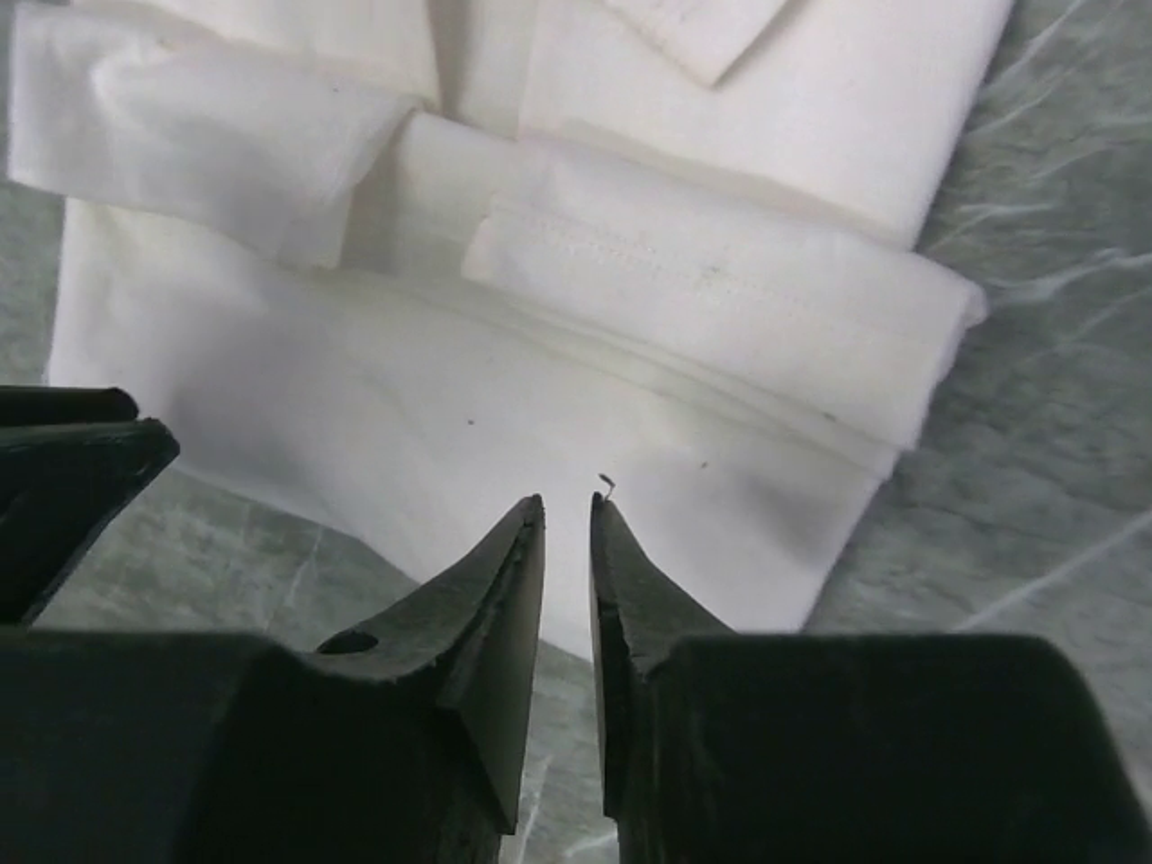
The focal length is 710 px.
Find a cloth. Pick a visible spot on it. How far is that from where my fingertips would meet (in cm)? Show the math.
Where the fingertips would meet: at (565, 516), depth ≈ 14.9 cm
Cloth: at (141, 112), depth ≈ 20.0 cm
Ahead = object depth - fingertip depth = 20.0 - 14.9 = 5.1 cm
Right of the fingertips ≈ -12.3 cm
Down from the fingertips ≈ -10.9 cm
Total distance = √(ahead² + right² + down²) = √(5.1² + (-12.3)² + (-10.9)²) = 17.2 cm
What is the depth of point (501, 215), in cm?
16.6
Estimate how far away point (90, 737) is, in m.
0.03
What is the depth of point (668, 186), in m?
0.16
